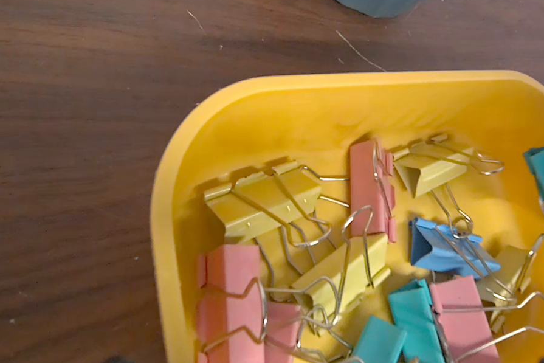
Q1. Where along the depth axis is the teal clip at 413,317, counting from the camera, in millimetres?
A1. 215 millimetres

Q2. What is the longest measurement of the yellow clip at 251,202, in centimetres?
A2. 5.1 centimetres

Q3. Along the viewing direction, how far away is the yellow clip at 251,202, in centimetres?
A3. 19.0 centimetres

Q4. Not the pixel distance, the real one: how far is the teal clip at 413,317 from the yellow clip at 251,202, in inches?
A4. 4.1 inches

